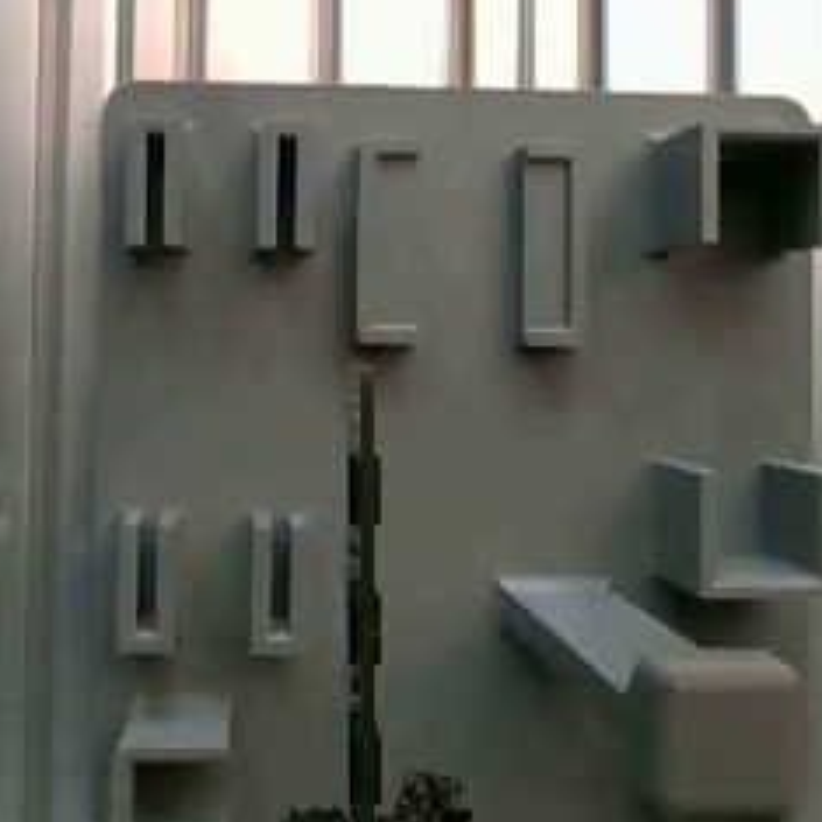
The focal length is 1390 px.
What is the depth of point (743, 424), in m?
0.403
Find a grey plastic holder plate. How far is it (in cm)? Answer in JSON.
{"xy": [568, 281], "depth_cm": 39.2}
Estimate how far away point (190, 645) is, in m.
0.395
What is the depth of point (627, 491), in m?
0.401
